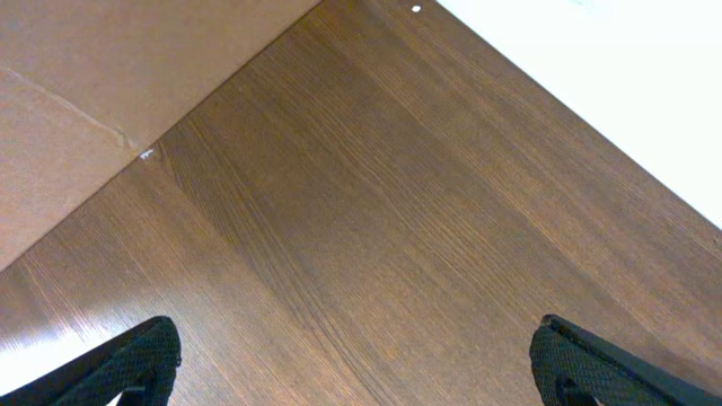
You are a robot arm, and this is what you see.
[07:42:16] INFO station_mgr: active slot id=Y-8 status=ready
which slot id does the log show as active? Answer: the active slot id is Y-8.
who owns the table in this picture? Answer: can't tell from the photo
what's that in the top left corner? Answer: looks like a piece of brown cardboard
How far away from the fingertips is the tan sheet near 68,113, in cm? Answer: Roughly 44.4 centimeters
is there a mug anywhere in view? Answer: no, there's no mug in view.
